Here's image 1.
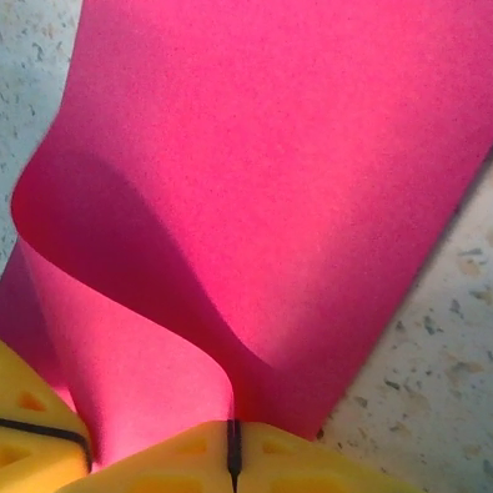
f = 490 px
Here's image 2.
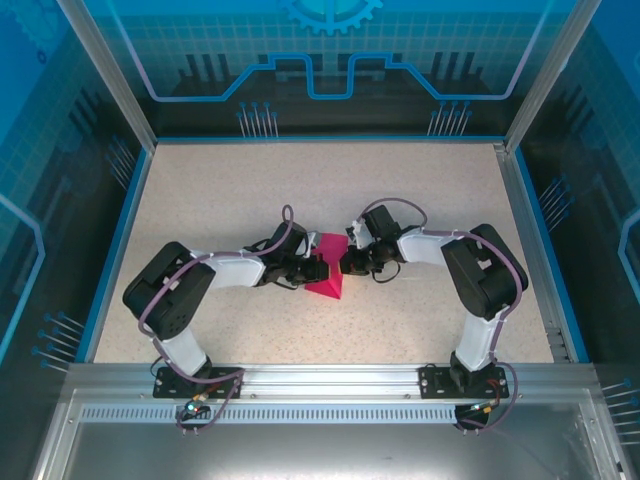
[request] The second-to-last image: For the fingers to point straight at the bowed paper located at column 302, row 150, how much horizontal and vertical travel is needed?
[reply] 11 millimeters right and 54 millimeters up in the tool frame.
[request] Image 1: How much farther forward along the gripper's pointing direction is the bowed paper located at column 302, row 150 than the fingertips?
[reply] 11 millimeters forward.
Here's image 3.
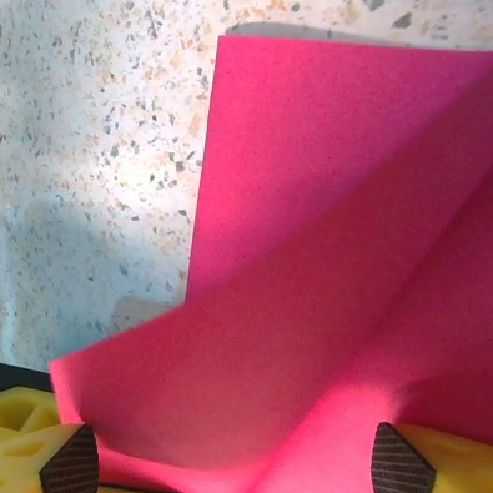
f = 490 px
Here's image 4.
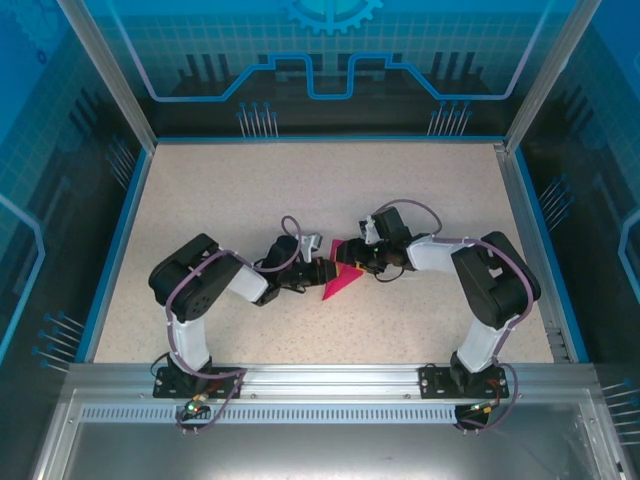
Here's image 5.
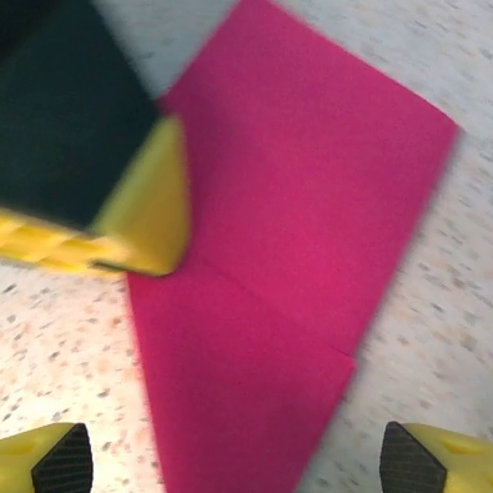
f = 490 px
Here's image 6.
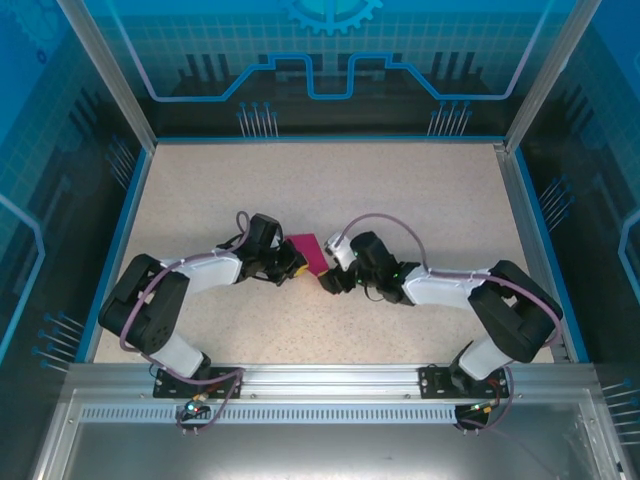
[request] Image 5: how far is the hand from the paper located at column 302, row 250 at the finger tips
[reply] 85 millimeters in a straight line.
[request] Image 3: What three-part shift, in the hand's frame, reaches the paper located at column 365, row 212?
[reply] Roughly 23 millimeters right, 42 millimeters up and 15 millimeters forward.
